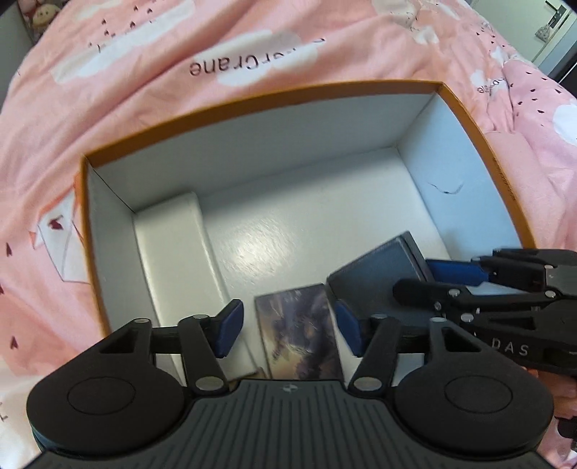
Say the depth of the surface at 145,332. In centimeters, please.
around 8.1 centimeters
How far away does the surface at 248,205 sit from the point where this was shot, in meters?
around 0.246 meters
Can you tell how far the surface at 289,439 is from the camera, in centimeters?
around 4.4 centimeters
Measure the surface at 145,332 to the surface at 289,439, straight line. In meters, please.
around 0.063 meters
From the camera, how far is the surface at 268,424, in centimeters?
around 4.8 centimeters
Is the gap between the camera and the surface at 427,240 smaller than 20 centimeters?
nope
